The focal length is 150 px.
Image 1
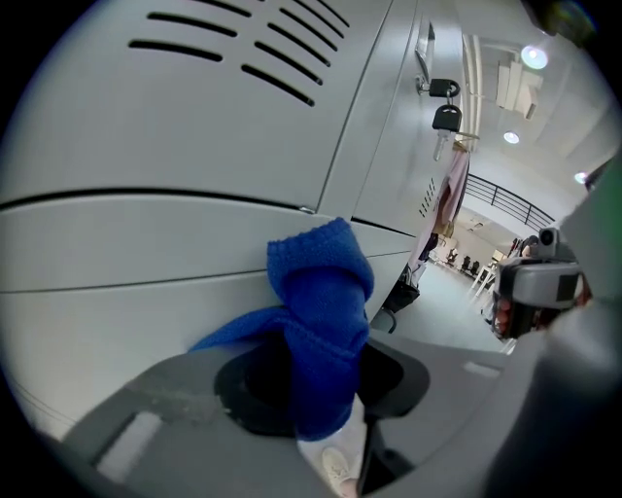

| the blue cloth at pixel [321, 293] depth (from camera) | 7.0 centimetres. |
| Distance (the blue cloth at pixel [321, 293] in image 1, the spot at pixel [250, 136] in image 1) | 7.1 centimetres. |
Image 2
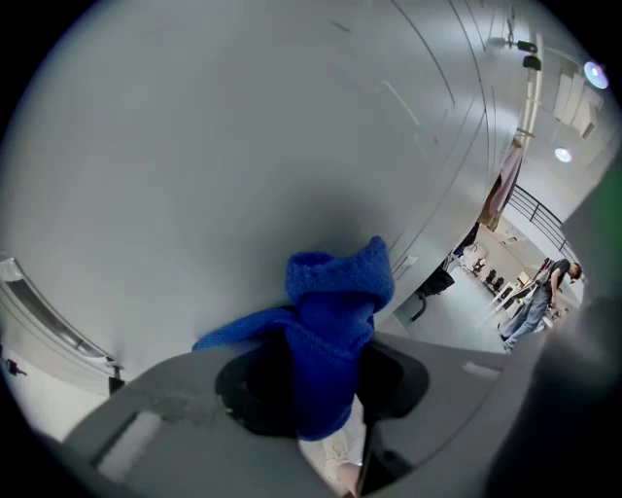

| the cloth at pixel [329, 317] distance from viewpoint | 7.1 centimetres. |
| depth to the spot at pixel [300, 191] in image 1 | 6.4 centimetres. |
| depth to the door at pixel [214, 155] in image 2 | 3.8 centimetres. |
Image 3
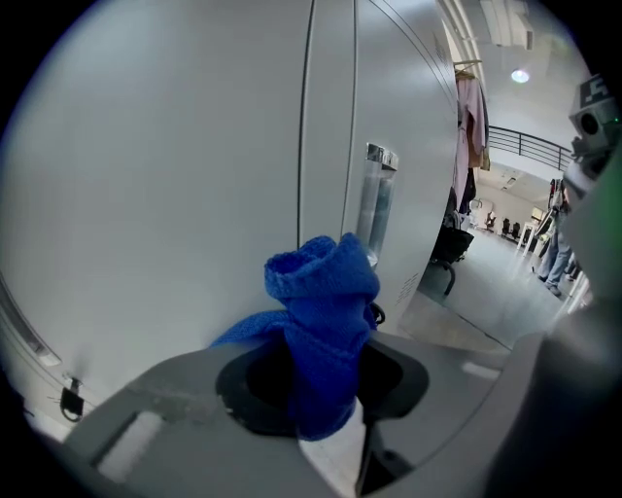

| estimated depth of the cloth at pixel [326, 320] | 7.0 centimetres. |
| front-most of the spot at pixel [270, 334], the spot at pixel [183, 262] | The spot at pixel [183, 262]. |
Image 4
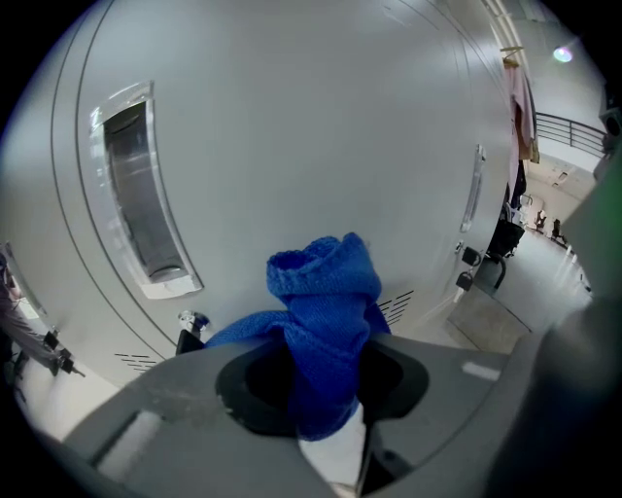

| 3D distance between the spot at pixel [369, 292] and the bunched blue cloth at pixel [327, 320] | 2.9 centimetres. |
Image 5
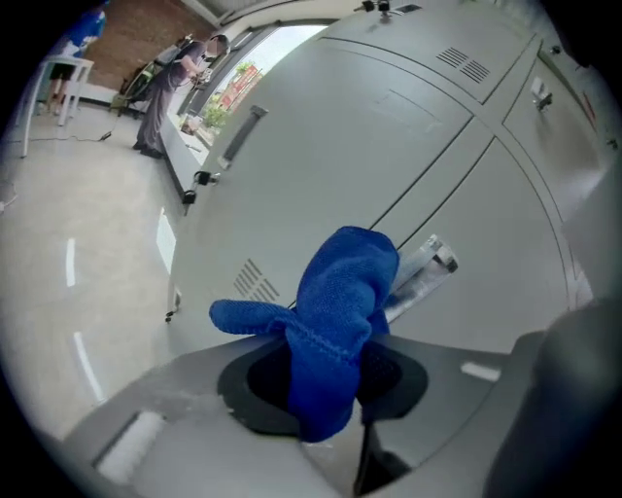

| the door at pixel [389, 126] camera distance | 11.2 centimetres. |
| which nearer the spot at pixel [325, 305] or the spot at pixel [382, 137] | The spot at pixel [325, 305]. |
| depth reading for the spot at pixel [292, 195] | 16.1 centimetres. |
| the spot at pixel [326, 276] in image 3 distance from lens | 7.2 centimetres. |
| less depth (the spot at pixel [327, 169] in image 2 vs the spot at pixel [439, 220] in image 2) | The spot at pixel [327, 169] in image 2. |
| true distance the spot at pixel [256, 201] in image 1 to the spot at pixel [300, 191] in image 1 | 2.1 centimetres. |
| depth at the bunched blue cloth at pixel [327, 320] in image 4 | 7.0 centimetres. |
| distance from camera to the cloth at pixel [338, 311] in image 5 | 7.5 centimetres. |
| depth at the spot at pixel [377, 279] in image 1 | 20.9 centimetres. |
